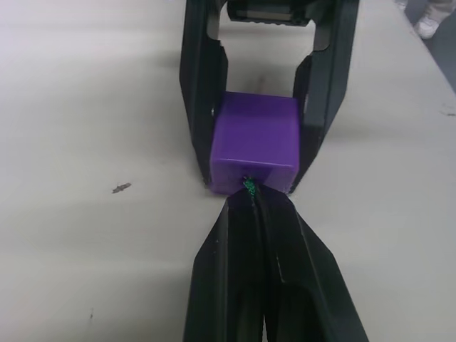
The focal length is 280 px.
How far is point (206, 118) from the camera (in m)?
0.094
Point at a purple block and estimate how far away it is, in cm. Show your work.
Pixel: (255, 144)
Edges: (212, 143), (298, 143)
Apparent span = 298 - 212 = 86 px
Physical span ≈ 2.8 cm
Distance = focal length · physical span / apparent span = 280 · 2.8 / 86 = 9.1 cm
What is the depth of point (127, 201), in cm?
10.4
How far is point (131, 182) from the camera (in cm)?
10.8
